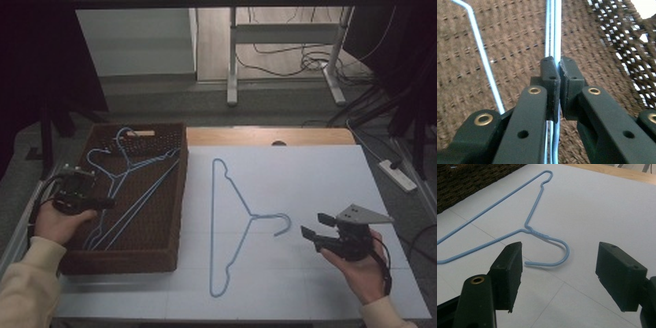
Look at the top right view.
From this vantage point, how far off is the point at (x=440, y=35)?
About 17.9 cm.
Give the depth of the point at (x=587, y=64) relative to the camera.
About 21.6 cm.
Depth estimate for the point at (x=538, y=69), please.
About 19.8 cm.
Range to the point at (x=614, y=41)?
About 22.1 cm.
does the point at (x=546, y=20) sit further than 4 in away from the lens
Yes.
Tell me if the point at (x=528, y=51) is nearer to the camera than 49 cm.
Yes.
